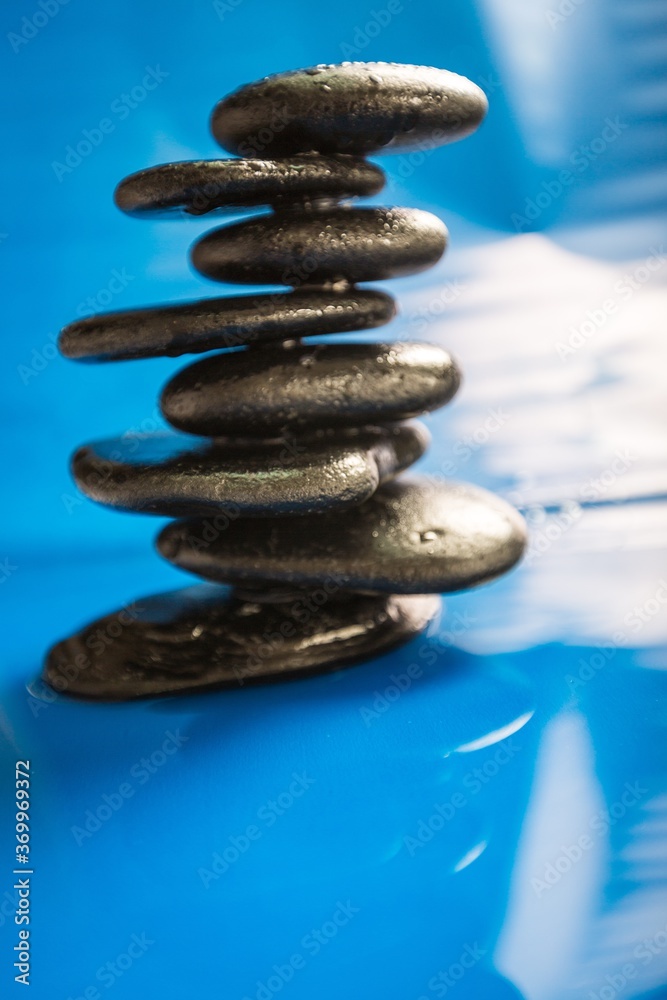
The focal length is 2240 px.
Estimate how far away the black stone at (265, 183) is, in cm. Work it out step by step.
Edge pixels: (113, 196), (381, 169)
Actual size ≈ 3.8 cm
Size in the image = √((381 − 113)² + (196 − 169)²) = 269 px
Depth = focal length × actual size ÷ size in the image = 2240 × 3.8 ÷ 269 = 31.6 cm
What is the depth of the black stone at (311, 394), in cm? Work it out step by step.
Edge pixels: (160, 401), (461, 377)
Actual size ≈ 4.3 cm
Size in the image = √((461 − 160)² + (401 − 377)²) = 302 px
Depth = focal length × actual size ÷ size in the image = 2240 × 4.3 ÷ 302 = 31.9 cm
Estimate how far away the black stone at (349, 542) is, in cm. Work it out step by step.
Edge pixels: (157, 538), (527, 535)
Actual size ≈ 5.3 cm
Size in the image = √((527 − 157)² + (538 − 535)²) = 370 px
Depth = focal length × actual size ÷ size in the image = 2240 × 5.3 ÷ 370 = 32.1 cm
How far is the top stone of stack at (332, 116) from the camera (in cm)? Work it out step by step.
Edge pixels: (212, 114), (487, 107)
Actual size ≈ 3.9 cm
Size in the image = √((487 − 212)² + (114 − 107)²) = 275 px
Depth = focal length × actual size ÷ size in the image = 2240 × 3.9 ÷ 275 = 31.8 cm
